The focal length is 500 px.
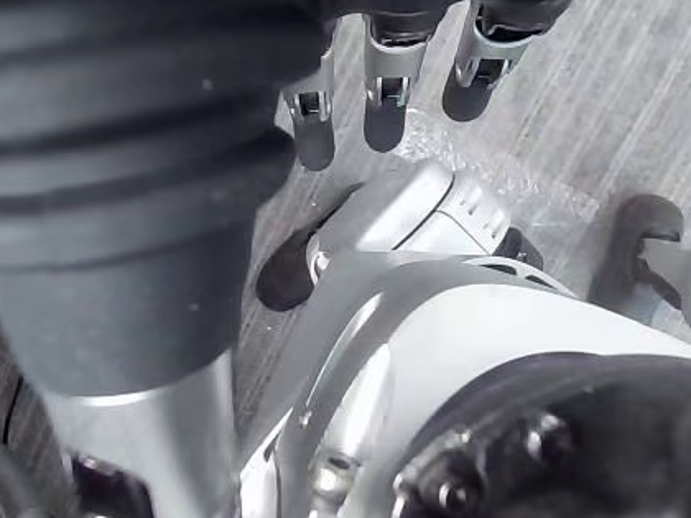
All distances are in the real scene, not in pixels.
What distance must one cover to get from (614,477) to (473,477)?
1.8 centimetres

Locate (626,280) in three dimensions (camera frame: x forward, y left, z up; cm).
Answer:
(68.1, -34.4, -2.6)

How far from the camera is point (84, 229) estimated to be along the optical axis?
47mm

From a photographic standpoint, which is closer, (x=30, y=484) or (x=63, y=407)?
(x=63, y=407)

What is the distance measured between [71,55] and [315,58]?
0.029 metres

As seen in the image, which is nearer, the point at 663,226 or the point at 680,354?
the point at 680,354

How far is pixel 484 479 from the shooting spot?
0.255 feet

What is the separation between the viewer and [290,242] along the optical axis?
0.615 meters

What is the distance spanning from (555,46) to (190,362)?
66.6 cm

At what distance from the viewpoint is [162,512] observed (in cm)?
7.2

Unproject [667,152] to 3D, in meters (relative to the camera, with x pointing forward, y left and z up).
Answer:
(0.662, -0.381, 0.129)

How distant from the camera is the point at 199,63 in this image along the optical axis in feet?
0.159

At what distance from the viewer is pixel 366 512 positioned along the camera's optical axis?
8.8cm

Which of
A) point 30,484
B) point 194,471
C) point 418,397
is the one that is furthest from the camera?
point 30,484

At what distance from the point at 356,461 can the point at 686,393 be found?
53 millimetres

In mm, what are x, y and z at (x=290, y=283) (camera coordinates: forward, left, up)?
(614, 69, -31)

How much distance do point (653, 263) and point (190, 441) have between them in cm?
63.7

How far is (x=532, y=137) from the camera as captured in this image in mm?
635

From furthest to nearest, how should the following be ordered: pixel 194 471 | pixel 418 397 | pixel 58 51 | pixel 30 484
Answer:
pixel 30 484, pixel 418 397, pixel 194 471, pixel 58 51

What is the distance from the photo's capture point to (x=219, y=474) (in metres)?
0.077

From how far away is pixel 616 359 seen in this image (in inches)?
3.90

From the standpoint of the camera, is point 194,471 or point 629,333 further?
point 629,333

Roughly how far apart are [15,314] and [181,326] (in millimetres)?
20
